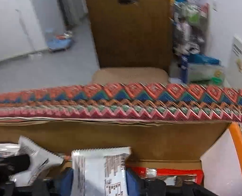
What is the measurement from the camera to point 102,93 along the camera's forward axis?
0.299m

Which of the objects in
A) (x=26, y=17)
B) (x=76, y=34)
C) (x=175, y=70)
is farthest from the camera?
(x=76, y=34)

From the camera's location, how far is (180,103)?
0.263m

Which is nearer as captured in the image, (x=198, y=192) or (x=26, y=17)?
(x=198, y=192)

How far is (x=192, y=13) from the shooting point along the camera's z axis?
4.309 feet

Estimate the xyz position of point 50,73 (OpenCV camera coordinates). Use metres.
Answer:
(-0.823, -0.320, 1.961)

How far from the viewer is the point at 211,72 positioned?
1200 millimetres

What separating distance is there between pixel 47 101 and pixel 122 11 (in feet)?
2.007

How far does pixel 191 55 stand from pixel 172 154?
4.493 ft

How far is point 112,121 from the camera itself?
0.156 metres

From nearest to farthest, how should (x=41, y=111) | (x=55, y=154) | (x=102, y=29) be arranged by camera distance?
(x=55, y=154) → (x=41, y=111) → (x=102, y=29)

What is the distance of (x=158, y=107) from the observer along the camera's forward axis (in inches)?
10.25

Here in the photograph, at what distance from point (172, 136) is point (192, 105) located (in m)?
0.122

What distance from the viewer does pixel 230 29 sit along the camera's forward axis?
98.4 cm

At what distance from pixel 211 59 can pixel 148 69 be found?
74.2 cm

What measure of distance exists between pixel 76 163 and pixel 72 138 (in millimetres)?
45

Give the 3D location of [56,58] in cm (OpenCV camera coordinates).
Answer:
(-84.8, -55.8, 224.3)

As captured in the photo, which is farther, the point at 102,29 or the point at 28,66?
the point at 28,66

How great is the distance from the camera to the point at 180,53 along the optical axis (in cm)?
166.5

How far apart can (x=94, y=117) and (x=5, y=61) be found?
312.2 cm

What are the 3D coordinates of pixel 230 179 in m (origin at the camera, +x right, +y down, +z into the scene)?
(0.096, 0.063, 0.117)

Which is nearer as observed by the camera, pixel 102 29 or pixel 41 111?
pixel 41 111

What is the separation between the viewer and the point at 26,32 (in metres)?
2.211
